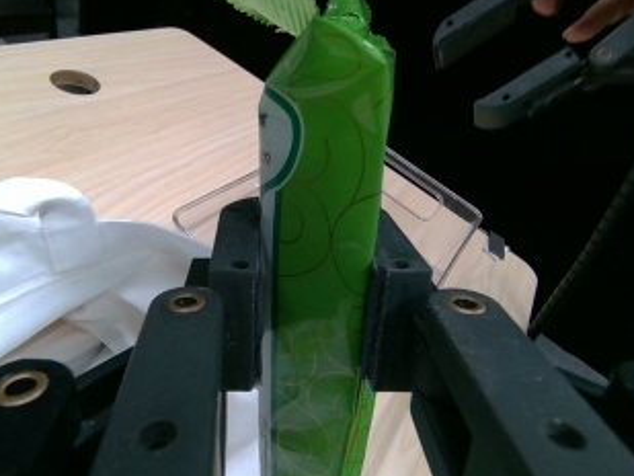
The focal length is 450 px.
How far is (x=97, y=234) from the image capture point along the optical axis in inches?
7.92

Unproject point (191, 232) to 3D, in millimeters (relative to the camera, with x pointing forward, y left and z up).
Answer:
(366, 105, 4)

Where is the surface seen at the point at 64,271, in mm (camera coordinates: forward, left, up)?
(208, 124, -17)

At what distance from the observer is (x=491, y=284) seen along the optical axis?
0.50m

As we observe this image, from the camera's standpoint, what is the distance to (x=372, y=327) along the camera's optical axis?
89 mm

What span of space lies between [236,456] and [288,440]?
130 mm

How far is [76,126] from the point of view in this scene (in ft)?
1.30

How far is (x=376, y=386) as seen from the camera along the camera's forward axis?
0.09 meters

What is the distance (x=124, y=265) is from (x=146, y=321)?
0.17 m

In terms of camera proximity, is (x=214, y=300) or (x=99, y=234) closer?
(x=214, y=300)

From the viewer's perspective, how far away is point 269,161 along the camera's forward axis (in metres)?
0.08

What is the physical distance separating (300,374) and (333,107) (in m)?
0.05

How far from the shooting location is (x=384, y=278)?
8.4 cm

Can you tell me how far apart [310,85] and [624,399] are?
0.214 ft

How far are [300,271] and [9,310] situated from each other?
177 mm

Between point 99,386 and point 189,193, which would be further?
point 189,193

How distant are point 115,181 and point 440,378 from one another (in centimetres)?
35.7

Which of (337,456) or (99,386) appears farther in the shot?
(337,456)

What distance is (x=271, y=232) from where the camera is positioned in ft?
0.28

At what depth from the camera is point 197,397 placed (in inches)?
2.16

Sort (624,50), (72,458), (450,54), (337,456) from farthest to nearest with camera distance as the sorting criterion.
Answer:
(450,54) > (624,50) > (337,456) > (72,458)

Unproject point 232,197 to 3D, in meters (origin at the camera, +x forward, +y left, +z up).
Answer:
(0.419, 0.081, 0.038)

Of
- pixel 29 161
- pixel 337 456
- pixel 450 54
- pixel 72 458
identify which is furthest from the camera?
pixel 29 161
